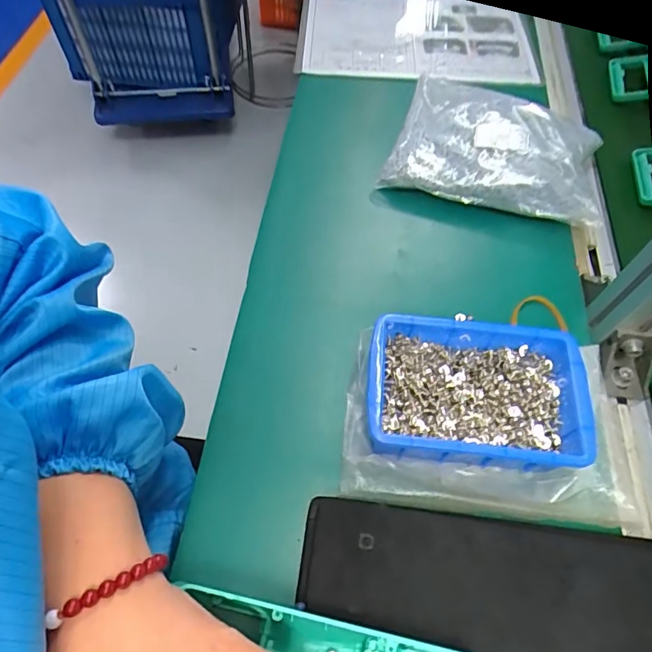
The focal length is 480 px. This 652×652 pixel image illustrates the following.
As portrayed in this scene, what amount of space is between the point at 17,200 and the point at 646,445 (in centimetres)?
48.9

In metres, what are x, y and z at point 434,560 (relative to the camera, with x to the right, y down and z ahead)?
(0.067, 0.144, 0.292)

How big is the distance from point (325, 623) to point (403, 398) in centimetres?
14.8

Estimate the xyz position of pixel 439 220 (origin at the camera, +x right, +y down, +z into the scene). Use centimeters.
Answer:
(11.1, -10.4, 46.8)

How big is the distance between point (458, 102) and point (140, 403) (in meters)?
0.45

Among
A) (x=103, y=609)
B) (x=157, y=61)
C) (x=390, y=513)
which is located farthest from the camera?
(x=157, y=61)

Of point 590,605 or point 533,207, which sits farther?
point 533,207

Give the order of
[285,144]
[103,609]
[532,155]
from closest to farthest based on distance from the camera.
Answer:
[103,609], [532,155], [285,144]

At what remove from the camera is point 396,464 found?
0.34 m

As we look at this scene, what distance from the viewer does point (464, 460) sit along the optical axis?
0.35 meters

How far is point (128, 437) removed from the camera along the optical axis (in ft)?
0.91

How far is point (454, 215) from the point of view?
46.8cm

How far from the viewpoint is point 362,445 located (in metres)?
0.35

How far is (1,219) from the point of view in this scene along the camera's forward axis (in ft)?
0.93

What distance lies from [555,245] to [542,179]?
64mm

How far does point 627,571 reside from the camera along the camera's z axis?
0.955 ft

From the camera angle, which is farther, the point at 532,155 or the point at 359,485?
the point at 532,155

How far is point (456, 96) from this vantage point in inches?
20.77

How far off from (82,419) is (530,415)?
287 mm

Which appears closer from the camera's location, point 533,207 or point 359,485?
point 359,485

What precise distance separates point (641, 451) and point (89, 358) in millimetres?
401

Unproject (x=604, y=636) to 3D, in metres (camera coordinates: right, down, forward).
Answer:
(0.161, 0.179, 0.275)

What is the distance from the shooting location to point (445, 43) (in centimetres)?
63.6
